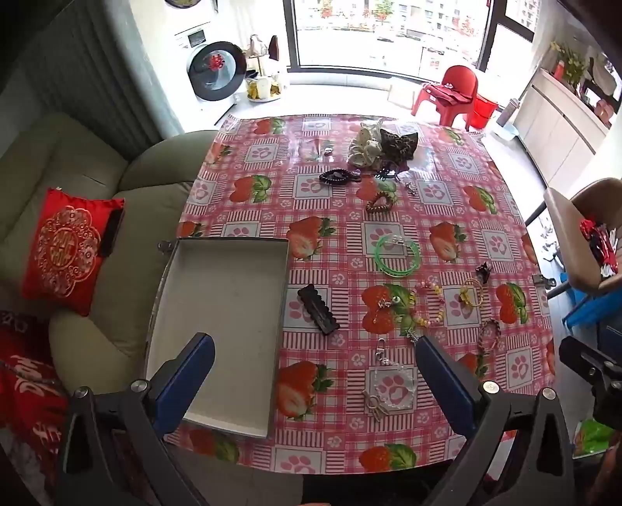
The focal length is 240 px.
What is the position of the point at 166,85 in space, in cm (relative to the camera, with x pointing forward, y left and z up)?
(63.8, 60.5, 74.5)

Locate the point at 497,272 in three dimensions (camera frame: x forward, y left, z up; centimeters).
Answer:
(35.6, -34.8, -1.2)

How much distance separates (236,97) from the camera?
1.752 meters

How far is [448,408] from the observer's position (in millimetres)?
74

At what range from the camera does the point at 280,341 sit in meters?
0.320

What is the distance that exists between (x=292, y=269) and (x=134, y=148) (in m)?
1.025

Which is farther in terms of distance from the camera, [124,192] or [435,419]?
[124,192]

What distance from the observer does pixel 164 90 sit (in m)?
0.622

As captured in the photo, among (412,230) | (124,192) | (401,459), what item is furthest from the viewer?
(124,192)

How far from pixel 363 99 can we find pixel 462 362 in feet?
6.842

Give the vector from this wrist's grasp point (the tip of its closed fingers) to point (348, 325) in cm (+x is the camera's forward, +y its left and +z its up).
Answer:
(20.9, -5.1, -5.3)

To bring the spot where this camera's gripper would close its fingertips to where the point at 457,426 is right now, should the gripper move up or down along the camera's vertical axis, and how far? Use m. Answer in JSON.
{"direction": "down", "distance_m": 0.028}

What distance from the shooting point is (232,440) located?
268mm

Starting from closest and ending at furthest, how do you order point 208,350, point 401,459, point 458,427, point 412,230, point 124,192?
1. point 458,427
2. point 208,350
3. point 401,459
4. point 412,230
5. point 124,192

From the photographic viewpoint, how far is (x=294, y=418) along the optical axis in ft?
0.937

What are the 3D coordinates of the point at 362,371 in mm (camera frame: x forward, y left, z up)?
(309, -69, -149)

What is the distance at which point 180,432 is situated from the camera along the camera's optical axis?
26.8 centimetres

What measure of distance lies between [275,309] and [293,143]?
40.7cm

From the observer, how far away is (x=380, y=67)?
1.702m

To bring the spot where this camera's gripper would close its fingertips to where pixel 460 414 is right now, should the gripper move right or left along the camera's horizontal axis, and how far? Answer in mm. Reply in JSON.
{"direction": "right", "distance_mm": 56}

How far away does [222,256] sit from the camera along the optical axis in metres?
0.395

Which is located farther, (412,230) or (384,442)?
(412,230)

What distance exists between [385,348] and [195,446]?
0.333m

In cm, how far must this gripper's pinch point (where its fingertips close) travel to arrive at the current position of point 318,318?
21.3

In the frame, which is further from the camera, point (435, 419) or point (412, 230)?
point (412, 230)

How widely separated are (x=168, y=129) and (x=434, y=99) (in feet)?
5.453

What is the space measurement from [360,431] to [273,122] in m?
0.729
